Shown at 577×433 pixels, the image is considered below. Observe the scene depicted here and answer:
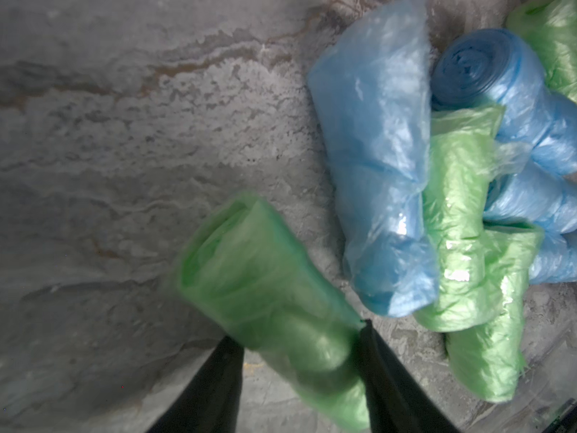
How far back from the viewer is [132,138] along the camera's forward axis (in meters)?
0.079

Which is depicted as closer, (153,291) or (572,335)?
(153,291)

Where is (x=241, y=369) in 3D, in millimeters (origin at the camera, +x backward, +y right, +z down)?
(-98, -18, 55)

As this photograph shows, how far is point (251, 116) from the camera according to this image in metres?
0.091

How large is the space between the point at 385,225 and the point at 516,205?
0.086 metres

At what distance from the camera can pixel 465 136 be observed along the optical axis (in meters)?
0.093

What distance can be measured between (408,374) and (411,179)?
0.058 metres

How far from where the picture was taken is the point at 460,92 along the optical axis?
0.106 m

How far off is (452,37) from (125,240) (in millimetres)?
179

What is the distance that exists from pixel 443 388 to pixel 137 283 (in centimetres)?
21.4

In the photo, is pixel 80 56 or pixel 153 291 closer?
pixel 80 56

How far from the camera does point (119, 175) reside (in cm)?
8.0

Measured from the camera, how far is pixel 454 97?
10.9 centimetres

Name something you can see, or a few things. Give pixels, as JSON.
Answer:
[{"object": "crinkly green roll", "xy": [272, 293]}]

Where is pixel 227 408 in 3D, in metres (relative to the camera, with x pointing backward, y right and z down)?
(-0.083, -0.020, 0.058)

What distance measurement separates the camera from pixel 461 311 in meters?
0.119

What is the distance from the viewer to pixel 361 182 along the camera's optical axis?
0.085 meters
